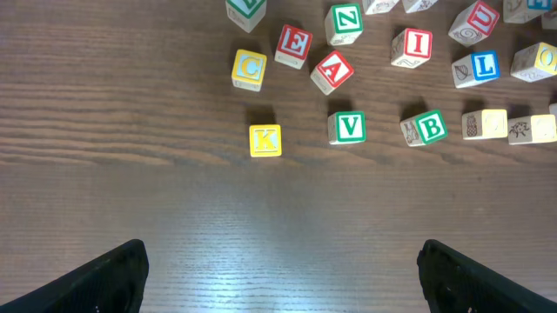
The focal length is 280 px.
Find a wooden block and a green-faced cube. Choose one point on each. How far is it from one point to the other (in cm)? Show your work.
Wooden block: pixel (250, 63), depth ≈ 27.4 cm
Green-faced cube: pixel (346, 122), depth ≈ 28.3 cm
Gap across the image ≈ 11.1 cm
Depth gap = 28.3 - 27.4 = 0.9 cm
Total distance = √(gap across the image² + depth gap²) = √(11.1² + 0.9²) = 11.1 cm
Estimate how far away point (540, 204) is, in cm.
33.7
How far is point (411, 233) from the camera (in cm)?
31.9
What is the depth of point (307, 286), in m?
0.305
